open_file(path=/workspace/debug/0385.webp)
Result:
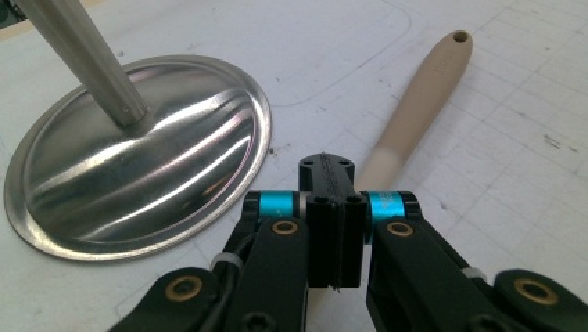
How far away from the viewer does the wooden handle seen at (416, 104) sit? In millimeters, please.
156 mm

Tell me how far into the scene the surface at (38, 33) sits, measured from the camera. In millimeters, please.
253 mm

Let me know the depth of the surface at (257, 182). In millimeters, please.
155 mm

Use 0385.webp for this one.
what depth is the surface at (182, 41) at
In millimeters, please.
229 mm

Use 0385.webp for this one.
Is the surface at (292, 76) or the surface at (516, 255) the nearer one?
the surface at (516, 255)

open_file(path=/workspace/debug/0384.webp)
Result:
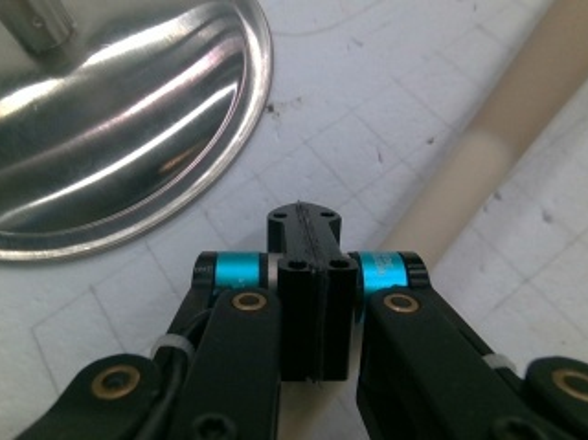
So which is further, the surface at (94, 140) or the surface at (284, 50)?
the surface at (284, 50)

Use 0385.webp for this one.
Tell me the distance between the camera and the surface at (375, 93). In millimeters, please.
184 mm

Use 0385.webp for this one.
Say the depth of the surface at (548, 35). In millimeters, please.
204 mm

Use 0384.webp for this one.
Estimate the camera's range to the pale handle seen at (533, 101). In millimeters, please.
131 mm

